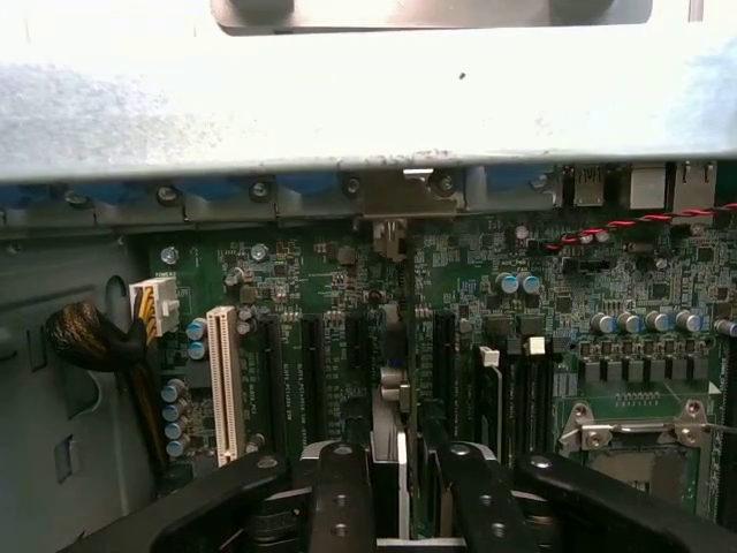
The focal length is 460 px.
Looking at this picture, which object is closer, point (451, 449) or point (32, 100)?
point (32, 100)

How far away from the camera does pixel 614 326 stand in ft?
0.695

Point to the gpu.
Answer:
(392, 444)

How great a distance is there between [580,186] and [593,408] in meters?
0.109

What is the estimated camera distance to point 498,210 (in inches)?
4.13

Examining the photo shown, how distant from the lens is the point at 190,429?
21.9cm

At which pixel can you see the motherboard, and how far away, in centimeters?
[622, 288], 21.3 centimeters

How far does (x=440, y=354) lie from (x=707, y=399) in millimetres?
136

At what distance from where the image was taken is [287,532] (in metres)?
0.096

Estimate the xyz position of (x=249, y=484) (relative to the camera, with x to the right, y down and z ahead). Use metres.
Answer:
(-0.024, 0.041, 0.092)

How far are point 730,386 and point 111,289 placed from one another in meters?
0.293

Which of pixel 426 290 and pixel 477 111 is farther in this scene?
pixel 426 290

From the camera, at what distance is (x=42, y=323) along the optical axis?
15.0cm

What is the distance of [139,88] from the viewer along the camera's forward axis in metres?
0.057

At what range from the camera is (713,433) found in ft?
0.730

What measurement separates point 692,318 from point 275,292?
0.192m

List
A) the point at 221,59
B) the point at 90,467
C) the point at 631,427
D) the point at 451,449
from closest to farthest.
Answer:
the point at 221,59
the point at 451,449
the point at 90,467
the point at 631,427

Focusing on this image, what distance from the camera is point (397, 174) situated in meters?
0.095

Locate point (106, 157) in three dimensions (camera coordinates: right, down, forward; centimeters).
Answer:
(-3.4, -1.6, 5.8)

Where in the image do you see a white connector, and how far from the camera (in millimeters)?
(160, 303), 192 millimeters
